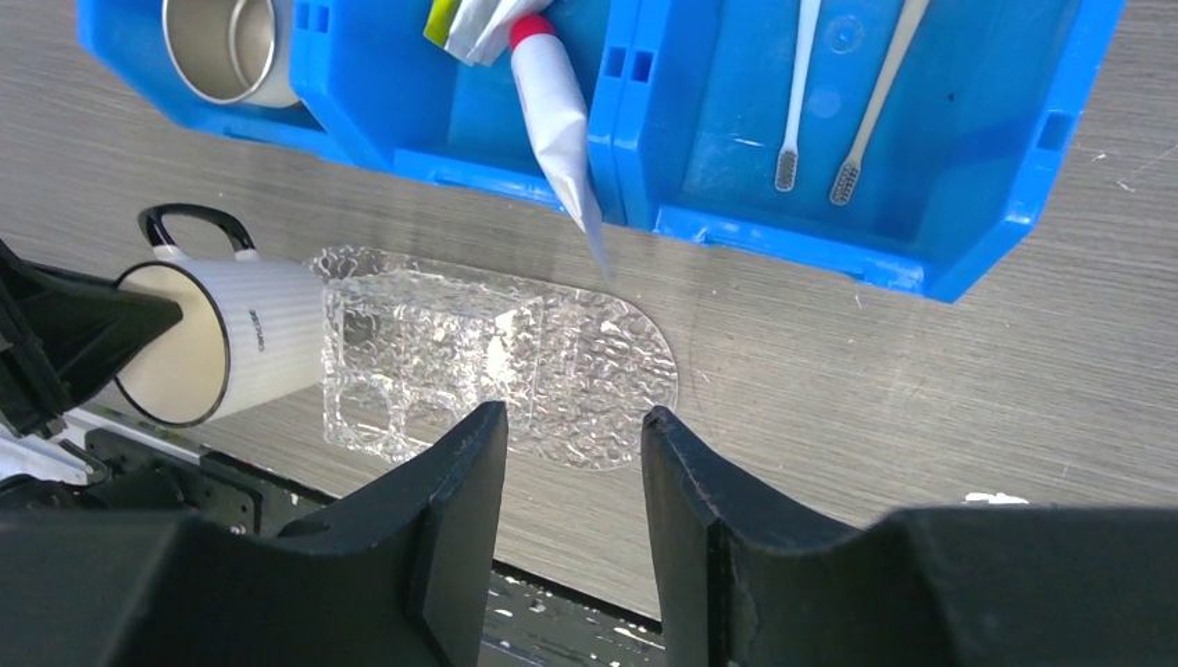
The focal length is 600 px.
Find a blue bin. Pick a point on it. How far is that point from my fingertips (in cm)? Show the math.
Where the fingertips would meet: pixel (569, 414), depth ≈ 14.9 cm
Blue bin: pixel (963, 159), depth ≈ 27.1 cm
Ahead = object depth - fingertip depth = 27.1 - 14.9 = 12.2 cm
Right of the fingertips ≈ 17.7 cm
Down from the fingertips ≈ -10.1 cm
Straight-line distance = √(ahead² + right² + down²) = √(12.2² + 17.7² + (-10.1)²) = 23.8 cm
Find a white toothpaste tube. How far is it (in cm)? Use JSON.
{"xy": [542, 68], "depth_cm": 30.4}
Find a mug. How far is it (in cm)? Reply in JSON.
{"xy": [235, 357], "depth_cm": 30.4}
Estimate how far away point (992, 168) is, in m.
0.23
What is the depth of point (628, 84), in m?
0.23
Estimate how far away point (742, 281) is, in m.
0.34
